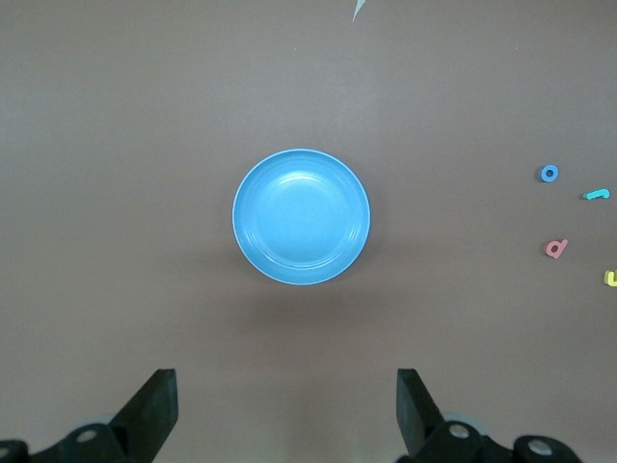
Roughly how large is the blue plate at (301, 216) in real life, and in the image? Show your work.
Actual span ≈ 19.9 cm
Edges: (252, 168), (350, 266)
Span in pixels = √((350 - 252)² + (266 - 168)²) = 139 px
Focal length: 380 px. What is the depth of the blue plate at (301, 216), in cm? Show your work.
Depth = focal length × actual span / span in pixels = 380 × 19.9 / 139 = 54.4 cm
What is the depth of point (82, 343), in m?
0.595
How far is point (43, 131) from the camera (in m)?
0.537
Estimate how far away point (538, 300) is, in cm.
58.4
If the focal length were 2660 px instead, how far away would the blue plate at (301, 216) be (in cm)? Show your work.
Depth = focal length × actual span / span in pixels = 2660 × 19.9 / 139 = 380.8 cm
